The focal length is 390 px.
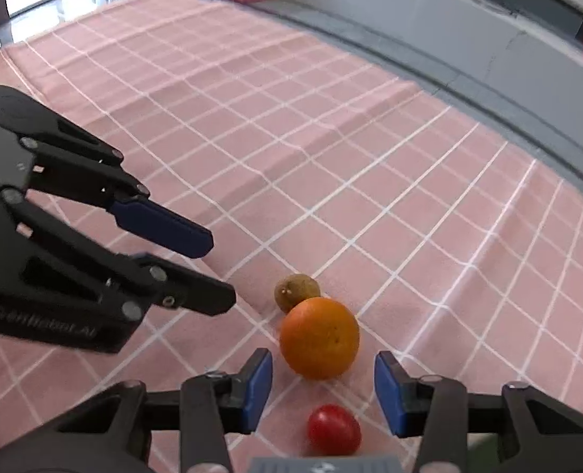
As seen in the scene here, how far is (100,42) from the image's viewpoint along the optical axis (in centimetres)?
46.0

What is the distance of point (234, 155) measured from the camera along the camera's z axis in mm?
319

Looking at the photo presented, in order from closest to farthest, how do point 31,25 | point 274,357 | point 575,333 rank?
point 274,357 → point 575,333 → point 31,25

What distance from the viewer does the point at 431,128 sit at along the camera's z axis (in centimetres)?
37.8

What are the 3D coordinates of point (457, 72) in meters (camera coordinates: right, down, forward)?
(0.651, -0.676, 1.398)

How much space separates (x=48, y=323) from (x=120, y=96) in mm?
339

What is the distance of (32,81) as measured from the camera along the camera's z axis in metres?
0.393

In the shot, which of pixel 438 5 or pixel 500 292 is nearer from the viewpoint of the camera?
pixel 500 292

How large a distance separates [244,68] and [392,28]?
1.351m

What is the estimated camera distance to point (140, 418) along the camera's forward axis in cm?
8.3

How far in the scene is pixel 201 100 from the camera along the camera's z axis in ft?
1.207

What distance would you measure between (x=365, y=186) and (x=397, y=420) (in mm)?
233

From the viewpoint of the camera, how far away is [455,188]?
324 millimetres

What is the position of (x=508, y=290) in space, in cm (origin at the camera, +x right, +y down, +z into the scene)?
(15.8, 3.8, 25.8)

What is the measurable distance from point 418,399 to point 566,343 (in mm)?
214

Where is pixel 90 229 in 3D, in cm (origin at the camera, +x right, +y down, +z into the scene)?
(-14.5, -0.7, 25.9)

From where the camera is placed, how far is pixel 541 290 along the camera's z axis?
0.857 feet

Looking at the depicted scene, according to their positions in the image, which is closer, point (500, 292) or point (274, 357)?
point (274, 357)

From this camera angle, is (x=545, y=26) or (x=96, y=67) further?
(x=545, y=26)

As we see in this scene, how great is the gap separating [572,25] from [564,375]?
163.3cm

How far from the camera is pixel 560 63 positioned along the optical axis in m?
1.079

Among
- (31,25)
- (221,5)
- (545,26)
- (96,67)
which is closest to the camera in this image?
(96,67)

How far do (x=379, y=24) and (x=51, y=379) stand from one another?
1.723m
